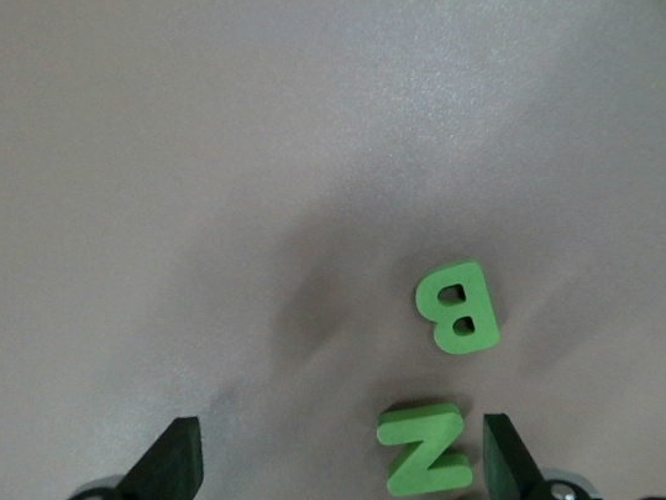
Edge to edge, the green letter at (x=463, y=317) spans 2.3 cm.
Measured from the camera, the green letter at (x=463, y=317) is 17.3 cm away.
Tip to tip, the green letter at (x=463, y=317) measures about 3.2 cm.
